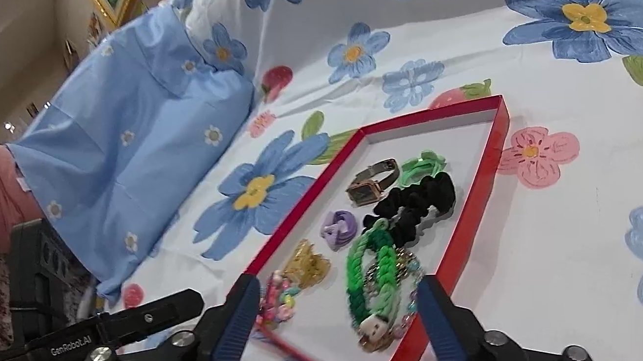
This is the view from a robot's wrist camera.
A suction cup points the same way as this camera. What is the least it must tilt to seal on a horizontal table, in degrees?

63

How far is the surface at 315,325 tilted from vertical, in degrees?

85

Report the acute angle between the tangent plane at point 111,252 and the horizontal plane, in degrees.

47

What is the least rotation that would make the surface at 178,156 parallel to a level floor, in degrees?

60

